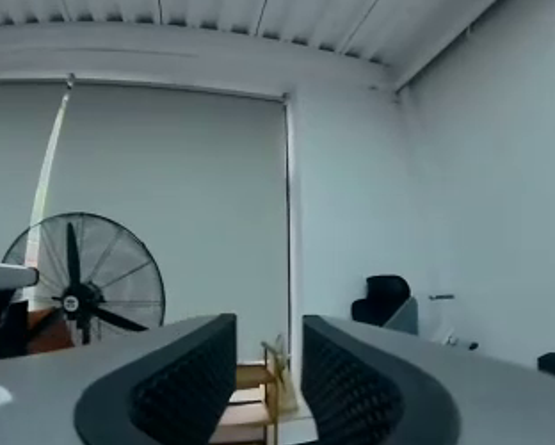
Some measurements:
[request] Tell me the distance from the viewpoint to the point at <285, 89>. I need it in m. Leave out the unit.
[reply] 1.99
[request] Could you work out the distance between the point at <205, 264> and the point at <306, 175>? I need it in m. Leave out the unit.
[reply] 0.88
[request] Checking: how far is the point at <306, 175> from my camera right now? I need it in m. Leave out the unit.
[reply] 1.76
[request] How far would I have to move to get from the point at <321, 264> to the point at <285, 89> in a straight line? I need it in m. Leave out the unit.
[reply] 1.38
